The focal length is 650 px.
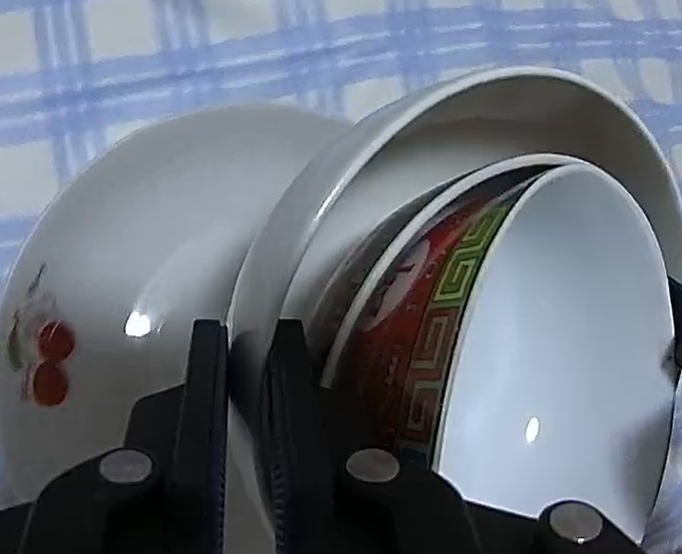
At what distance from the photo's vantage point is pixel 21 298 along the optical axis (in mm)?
188

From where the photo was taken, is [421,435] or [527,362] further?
[527,362]

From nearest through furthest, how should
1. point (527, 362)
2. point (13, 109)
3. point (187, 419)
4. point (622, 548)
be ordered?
1. point (622, 548)
2. point (187, 419)
3. point (527, 362)
4. point (13, 109)

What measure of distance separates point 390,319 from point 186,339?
13.6 cm

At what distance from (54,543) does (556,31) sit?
0.336m

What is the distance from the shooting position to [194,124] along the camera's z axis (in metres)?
0.213

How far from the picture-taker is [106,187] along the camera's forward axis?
20.3cm

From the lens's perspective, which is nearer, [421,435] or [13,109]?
[421,435]

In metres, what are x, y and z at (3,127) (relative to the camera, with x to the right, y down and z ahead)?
(-0.128, -0.055, 0.220)

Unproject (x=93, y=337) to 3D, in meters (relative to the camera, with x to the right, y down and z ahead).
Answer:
(-0.084, 0.023, 0.213)

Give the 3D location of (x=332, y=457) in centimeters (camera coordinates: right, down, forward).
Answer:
(-0.1, 2.4, 8.5)

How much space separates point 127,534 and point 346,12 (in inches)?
9.65

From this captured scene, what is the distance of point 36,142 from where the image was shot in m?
0.225

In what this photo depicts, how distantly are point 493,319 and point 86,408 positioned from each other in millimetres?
137

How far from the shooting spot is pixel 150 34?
0.805 ft

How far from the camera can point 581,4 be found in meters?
0.336

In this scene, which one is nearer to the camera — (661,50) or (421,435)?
(421,435)

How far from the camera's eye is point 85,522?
6.7cm

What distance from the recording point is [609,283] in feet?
0.522

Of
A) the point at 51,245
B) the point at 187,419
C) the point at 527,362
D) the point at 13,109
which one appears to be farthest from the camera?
the point at 13,109

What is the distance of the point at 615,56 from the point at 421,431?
1.036 feet

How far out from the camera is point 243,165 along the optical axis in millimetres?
231
